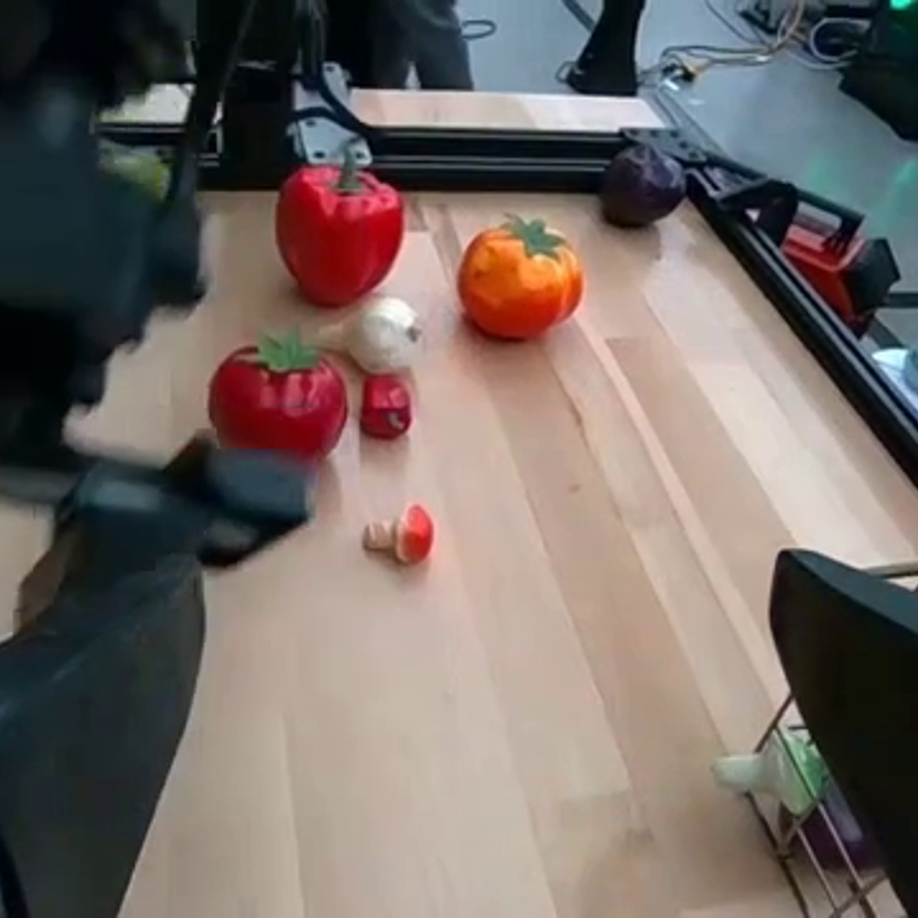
Between the mushroom at 396,536 and the red pepper at 340,212, the one that lies farther from the camera is the red pepper.
The tomato at 521,266 is roughly 7.5 centimeters across.
The actual distance between the mushroom at 396,536 and the garlic bulb at 376,335 is close to 13.4 centimeters.
